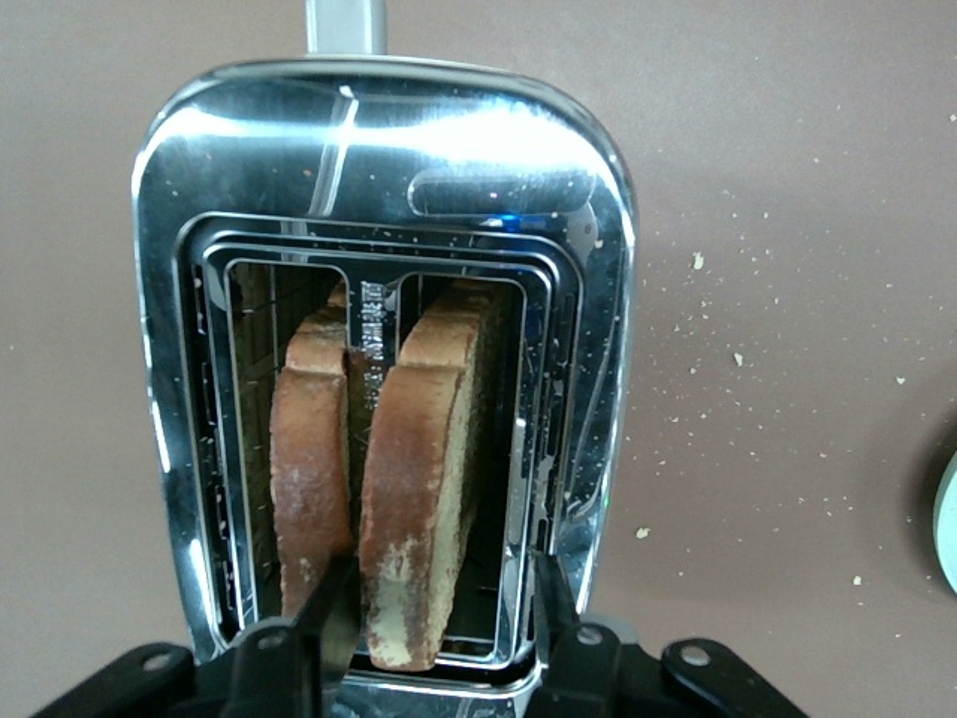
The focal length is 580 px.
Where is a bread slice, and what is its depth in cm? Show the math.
Pixel: (310, 400)
Edges: (271, 462), (347, 459)
Size in pixels = sqrt((347 - 271)^2 + (462 - 459)^2) = 76 px
Real size ≈ 2.0 cm
Distance = focal length * real size / size in pixels = 580 * 2.0 / 76 = 15.3 cm
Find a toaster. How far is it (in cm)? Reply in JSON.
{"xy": [391, 178], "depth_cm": 15.5}
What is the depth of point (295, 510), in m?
0.158
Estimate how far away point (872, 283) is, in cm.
33.0
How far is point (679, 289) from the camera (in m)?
0.340
